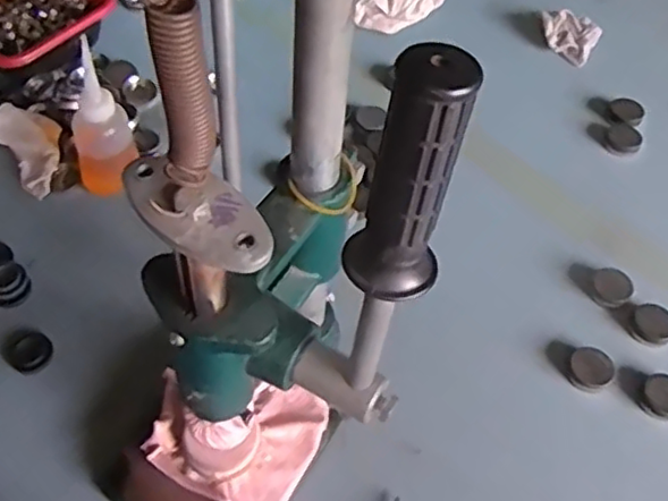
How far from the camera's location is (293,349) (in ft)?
1.225

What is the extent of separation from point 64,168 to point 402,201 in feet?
1.619

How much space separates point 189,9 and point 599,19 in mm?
750

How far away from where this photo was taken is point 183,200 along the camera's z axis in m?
0.285

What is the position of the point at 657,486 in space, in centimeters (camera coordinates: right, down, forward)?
(23.2, 16.9, 55.1)

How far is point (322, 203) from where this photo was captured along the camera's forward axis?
1.326ft

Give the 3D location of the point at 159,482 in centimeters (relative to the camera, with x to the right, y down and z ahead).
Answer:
(-11.7, 15.3, 48.4)

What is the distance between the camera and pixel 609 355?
0.587 metres

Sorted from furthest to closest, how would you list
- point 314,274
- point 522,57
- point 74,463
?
1. point 522,57
2. point 74,463
3. point 314,274

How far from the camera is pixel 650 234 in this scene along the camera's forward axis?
0.669 m

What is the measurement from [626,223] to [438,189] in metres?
0.469

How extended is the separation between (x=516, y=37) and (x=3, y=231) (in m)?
0.577

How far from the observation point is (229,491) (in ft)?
1.577

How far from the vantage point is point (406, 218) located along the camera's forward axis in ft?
0.868

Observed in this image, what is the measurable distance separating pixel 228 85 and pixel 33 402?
38.0 cm

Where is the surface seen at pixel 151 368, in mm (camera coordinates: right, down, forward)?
(-140, 90, 553)

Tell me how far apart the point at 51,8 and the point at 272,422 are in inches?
20.21

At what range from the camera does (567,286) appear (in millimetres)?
615

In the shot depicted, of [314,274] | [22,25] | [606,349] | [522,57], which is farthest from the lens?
[522,57]

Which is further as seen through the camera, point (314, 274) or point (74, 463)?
point (74, 463)

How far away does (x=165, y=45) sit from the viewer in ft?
0.739

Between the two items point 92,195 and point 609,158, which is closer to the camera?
point 92,195

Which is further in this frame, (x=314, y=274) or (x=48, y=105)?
(x=48, y=105)
